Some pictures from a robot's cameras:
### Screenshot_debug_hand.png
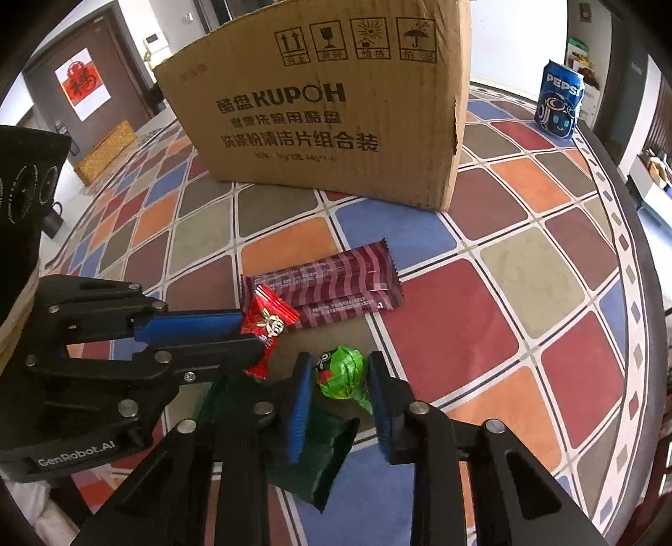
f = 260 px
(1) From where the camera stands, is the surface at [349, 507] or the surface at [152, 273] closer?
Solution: The surface at [349, 507]
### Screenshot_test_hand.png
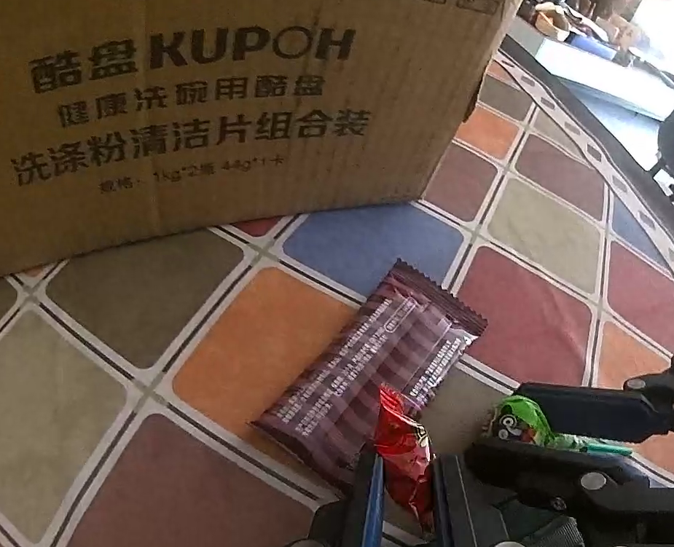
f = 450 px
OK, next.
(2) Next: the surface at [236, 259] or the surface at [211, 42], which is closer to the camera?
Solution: The surface at [211, 42]
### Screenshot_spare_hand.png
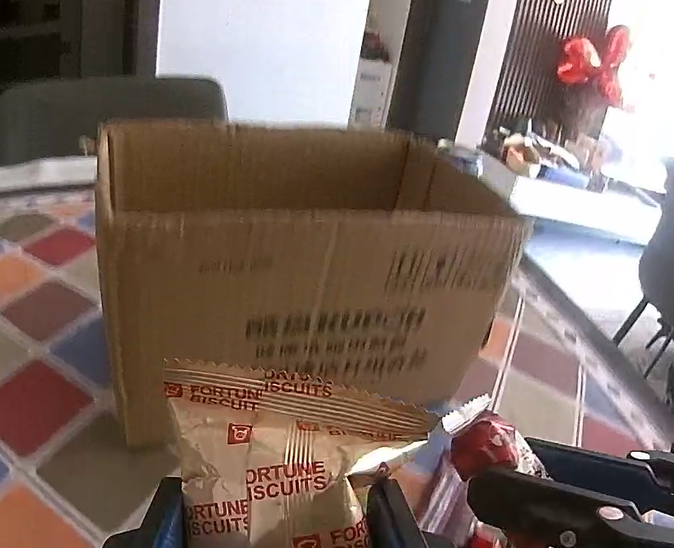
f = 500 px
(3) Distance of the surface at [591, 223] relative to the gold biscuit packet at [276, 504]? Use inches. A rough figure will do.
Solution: 118 in
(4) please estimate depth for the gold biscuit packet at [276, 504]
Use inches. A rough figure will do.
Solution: 4 in
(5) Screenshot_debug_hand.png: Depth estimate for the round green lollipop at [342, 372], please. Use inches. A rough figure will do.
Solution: 4 in
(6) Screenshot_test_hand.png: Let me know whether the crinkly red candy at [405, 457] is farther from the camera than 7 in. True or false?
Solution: False
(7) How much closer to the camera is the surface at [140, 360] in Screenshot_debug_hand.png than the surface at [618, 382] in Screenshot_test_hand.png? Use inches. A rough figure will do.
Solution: 4 in
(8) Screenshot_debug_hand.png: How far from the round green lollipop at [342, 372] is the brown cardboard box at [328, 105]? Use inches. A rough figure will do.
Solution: 6 in
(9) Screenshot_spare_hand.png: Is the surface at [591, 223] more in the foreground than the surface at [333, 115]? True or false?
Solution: False
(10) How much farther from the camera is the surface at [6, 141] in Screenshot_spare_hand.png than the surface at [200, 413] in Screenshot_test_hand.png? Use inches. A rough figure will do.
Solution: 18 in
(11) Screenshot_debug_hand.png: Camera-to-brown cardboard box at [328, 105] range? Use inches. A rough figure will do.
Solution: 5 in
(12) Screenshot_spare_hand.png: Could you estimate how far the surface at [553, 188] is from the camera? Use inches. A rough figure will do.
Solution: 95 in
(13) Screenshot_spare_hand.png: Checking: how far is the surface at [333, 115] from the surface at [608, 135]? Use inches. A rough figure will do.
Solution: 83 in
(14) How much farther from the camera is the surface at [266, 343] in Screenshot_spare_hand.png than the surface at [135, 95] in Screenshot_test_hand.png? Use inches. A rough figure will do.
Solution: 5 in
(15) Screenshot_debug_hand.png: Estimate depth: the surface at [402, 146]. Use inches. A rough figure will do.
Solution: 5 in
